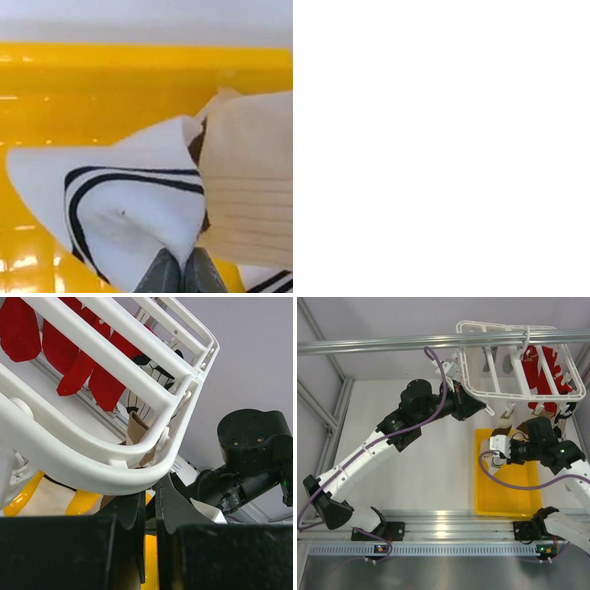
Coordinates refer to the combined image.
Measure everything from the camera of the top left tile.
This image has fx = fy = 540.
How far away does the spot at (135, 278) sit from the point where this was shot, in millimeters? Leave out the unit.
158
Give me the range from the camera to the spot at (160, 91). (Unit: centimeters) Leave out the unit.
33.2
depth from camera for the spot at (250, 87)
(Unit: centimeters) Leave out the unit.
33.6
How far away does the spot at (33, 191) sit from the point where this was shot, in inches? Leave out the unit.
7.2
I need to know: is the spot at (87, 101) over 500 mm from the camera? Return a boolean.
False
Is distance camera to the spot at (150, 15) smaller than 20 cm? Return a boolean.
False
